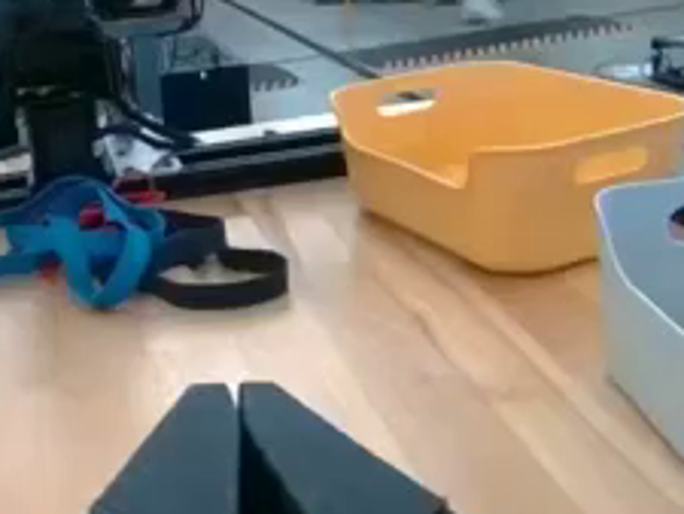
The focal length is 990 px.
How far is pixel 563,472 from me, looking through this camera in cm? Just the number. 40.9
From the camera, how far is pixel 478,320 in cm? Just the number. 53.3
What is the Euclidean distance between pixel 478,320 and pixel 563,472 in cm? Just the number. 13.5
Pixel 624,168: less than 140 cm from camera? Yes
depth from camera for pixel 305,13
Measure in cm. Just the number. 479.6
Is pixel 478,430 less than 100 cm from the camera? Yes
